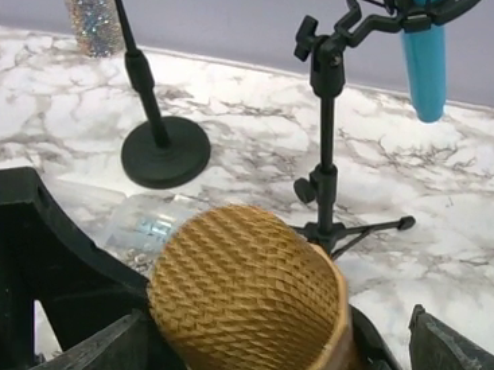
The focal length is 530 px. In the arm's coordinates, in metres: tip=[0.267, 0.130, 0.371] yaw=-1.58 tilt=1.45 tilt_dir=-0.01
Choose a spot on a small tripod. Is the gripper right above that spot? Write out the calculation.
Small tripod: at (316, 187)
Going straight down, the gripper lands at: (276, 327)
Offset right in the image ≈ 0.018 m
Offset up in the image ≈ 0.221 m
Image right, in the arm's axes = (cos(yaw), sin(yaw)) = (cos(-1.58), sin(-1.58)) = (-0.009, -1.000)
Image up, in the arm's axes = (-sin(yaw), cos(yaw)) = (1.000, -0.009)
Move = offset right × image right + offset up × image up = 0.018 × (-0.009, -1.000) + 0.221 × (1.000, -0.009) = (0.221, -0.020) m
Goal = tip + move = (0.267, 0.130) + (0.221, -0.020) = (0.488, 0.110) m
Distance to move = √(0.221² + (-0.020)²) = 0.222 m
Lined up (within 0.02 m)? 0.222 ≥ 0.02, so no
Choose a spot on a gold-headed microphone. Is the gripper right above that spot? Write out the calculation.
Gold-headed microphone: at (248, 300)
Going straight down, the gripper lands at: (276, 327)
Offset right in the image ≈ -0.006 m
Offset up in the image ≈ -0.003 m
Image right, in the arm's axes = (cos(yaw), sin(yaw)) = (cos(-1.58), sin(-1.58)) = (-0.009, -1.000)
Image up, in the arm's axes = (-sin(yaw), cos(yaw)) = (1.000, -0.009)
Move = offset right × image right + offset up × image up = -0.006 × (-0.009, -1.000) + (-0.003) × (1.000, -0.009) = (-0.003, 0.006) m
Goal = tip + move = (0.267, 0.130) + (-0.003, 0.006) = (0.264, 0.136) m
Distance to move = √((-0.003)² + 0.006²) = 0.007 m
Lined up (within 0.02 m)? 0.007 < 0.02, so yes
